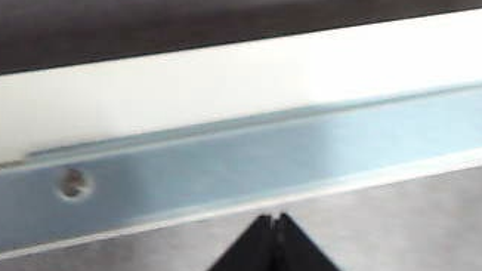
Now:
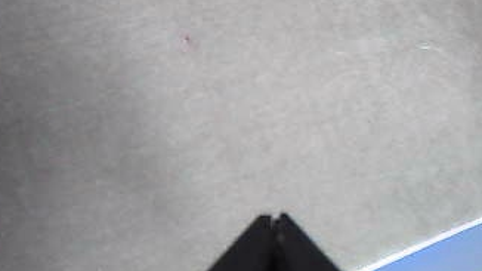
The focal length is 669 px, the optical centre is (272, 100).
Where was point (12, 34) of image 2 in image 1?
out of view
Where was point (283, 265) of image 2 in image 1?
on the gripper
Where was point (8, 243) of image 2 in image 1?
out of view
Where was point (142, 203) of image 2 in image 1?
out of view
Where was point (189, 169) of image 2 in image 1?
out of view
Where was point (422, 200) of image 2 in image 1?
out of view
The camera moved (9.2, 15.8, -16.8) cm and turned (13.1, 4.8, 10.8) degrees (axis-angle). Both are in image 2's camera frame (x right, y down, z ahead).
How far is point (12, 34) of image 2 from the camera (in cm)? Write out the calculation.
In image 1: out of view, so can't triangulate
Depth ≈ 33.6 cm
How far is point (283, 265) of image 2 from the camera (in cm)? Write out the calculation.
In image 1: it moves with the camera, so can't triangulate
Depth ≈ 10.8 cm
